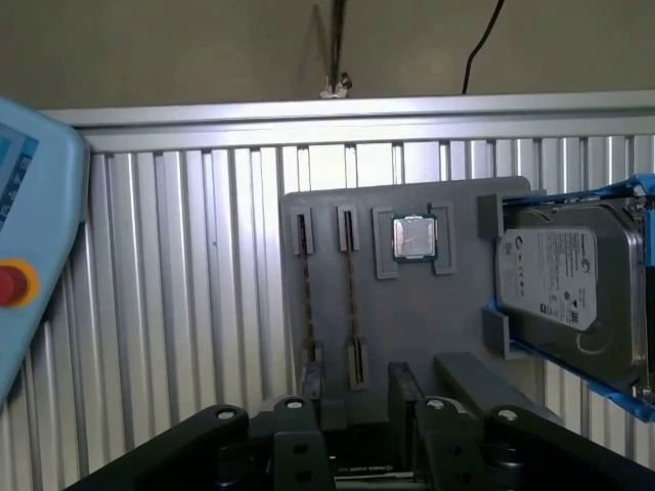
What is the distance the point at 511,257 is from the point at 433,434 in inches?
9.37

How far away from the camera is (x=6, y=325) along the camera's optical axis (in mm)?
300

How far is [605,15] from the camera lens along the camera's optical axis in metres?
1.04

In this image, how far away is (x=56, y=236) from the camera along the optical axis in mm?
298

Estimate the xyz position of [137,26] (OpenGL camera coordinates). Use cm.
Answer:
(-49.9, 58.6, -104.8)

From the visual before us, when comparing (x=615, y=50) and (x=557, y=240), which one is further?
(x=615, y=50)

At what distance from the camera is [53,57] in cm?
104.9

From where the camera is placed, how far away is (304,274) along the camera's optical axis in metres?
0.33

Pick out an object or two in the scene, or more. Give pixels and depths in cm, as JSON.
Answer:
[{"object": "ram", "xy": [351, 297], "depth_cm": 33.0}, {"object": "tray", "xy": [441, 316], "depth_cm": 33.4}]

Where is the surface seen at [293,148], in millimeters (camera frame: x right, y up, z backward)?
(-29, 83, -332)

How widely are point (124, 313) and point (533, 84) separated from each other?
1.10 meters

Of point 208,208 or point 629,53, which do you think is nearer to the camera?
point 208,208

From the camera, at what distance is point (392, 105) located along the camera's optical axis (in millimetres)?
330

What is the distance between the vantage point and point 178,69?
1.05 m

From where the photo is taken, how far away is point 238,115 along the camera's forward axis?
0.33 m

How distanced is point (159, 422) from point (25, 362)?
12.2cm

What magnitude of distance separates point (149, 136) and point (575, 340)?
33.8cm

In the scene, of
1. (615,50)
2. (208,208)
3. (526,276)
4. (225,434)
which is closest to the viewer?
(225,434)
